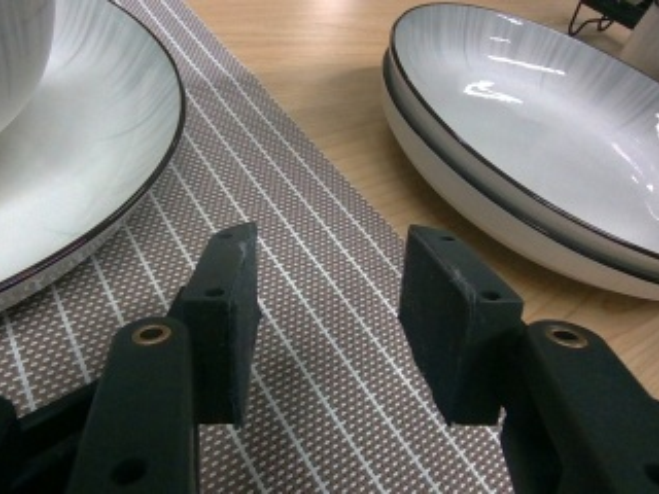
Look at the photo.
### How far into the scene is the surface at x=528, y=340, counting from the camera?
6.9 cm

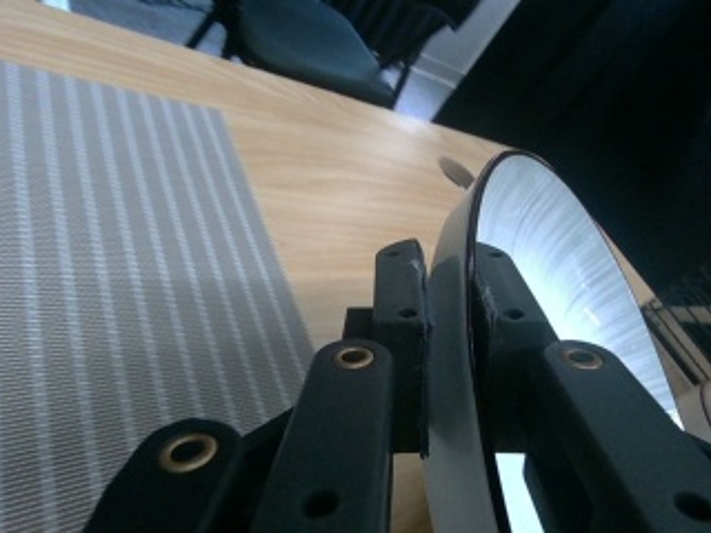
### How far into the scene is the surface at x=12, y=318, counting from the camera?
18.7 cm

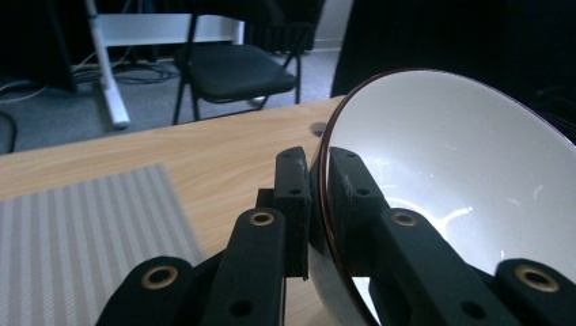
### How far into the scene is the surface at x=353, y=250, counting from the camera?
7.5 cm

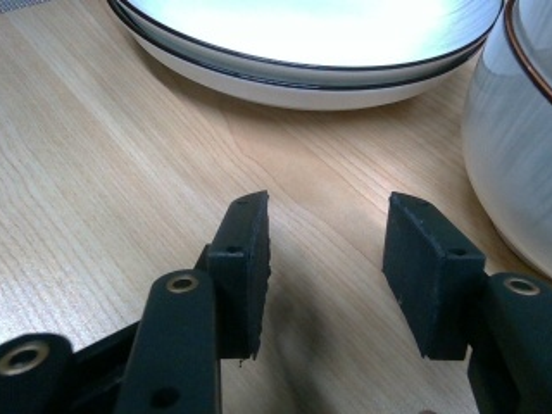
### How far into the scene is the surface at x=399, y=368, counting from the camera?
10.4 cm

